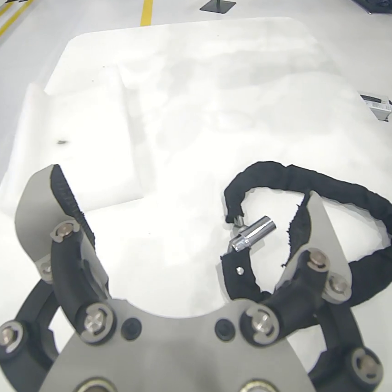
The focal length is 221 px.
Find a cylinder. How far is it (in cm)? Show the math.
Location: (254, 234)
Edge pixels: (233, 247), (272, 220)
Size in the image = √((272 − 233)² + (247 − 220)²) = 47 px
True size ≈ 5.0 cm
Depth = focal length × true size / size in the image = 221 × 5.0 / 47 = 23.5 cm
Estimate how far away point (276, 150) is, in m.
0.325
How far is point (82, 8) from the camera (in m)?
2.407
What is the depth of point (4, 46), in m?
2.046
